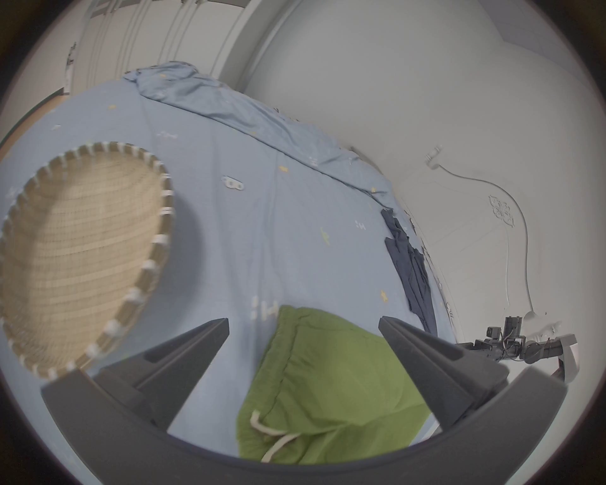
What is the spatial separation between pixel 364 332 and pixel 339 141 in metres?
1.624

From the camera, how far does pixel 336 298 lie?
300mm

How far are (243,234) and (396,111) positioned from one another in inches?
69.83

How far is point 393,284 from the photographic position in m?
0.458

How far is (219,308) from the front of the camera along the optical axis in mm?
183

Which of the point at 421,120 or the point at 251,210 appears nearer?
the point at 251,210

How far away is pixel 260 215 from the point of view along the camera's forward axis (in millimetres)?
307

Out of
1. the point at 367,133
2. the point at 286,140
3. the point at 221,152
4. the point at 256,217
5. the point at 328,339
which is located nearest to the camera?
the point at 328,339

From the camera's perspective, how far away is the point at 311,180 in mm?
507

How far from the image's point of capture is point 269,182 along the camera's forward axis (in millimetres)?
380

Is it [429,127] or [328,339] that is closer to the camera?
[328,339]

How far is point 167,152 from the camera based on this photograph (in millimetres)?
251

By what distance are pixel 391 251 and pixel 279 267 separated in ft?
1.551

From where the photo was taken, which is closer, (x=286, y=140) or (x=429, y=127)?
(x=286, y=140)

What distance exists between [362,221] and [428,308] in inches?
16.90

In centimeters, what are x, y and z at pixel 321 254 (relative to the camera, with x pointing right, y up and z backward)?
(3.9, -2.7, -34.4)

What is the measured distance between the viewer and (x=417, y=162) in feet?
3.710

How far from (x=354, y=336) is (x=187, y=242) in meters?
0.292

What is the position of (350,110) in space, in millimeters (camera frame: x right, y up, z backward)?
(415, 1162, -1168)

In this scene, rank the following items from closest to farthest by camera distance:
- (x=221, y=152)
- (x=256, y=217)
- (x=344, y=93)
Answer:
(x=256, y=217), (x=221, y=152), (x=344, y=93)

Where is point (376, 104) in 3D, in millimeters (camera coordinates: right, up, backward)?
(649, 1218, -1112)

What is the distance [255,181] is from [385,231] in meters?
0.553

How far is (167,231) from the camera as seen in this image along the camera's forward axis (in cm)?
12.5
